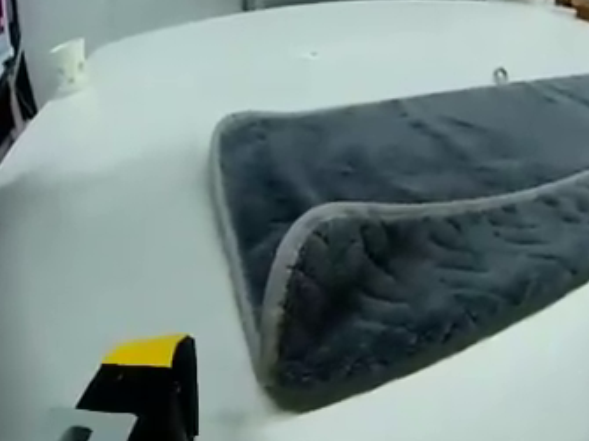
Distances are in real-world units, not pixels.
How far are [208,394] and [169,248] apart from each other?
0.11 m

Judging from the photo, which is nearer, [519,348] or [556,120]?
[519,348]

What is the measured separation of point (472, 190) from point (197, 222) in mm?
190

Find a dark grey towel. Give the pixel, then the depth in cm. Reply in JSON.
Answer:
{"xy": [450, 213], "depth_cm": 20.8}

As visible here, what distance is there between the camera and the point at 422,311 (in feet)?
0.53

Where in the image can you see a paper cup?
(67, 64)

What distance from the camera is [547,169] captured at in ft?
0.78

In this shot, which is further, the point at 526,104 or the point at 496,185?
the point at 526,104

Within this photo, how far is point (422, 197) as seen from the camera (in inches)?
9.10

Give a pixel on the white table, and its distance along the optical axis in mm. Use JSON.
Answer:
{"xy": [99, 213], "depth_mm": 278}

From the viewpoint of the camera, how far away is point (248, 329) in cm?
18.0

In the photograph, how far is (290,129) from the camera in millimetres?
320

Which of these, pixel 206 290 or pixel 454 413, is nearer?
pixel 454 413

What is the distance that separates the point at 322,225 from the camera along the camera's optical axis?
0.16 meters

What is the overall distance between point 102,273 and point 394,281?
187mm

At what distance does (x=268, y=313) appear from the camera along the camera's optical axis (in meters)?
0.15

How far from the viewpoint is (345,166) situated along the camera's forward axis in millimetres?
269

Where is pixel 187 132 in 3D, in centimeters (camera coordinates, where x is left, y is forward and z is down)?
(11.4, 36.7, -8.5)

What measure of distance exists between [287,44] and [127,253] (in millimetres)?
497

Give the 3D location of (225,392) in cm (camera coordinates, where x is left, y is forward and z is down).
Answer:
(3.6, 15.9, 7.9)
